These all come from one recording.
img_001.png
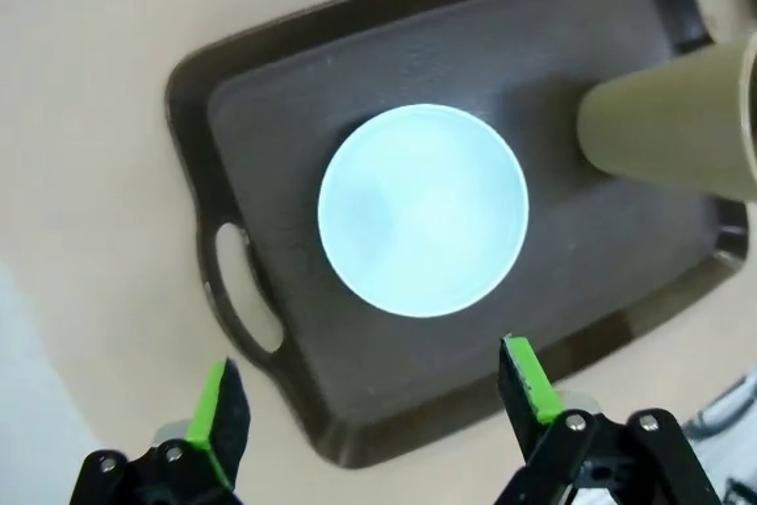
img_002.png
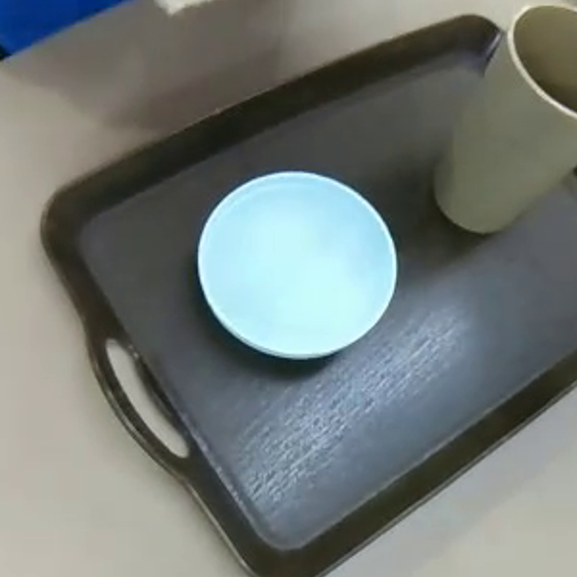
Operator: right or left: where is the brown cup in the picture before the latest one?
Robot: right
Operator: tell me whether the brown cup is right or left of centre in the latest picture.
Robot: right
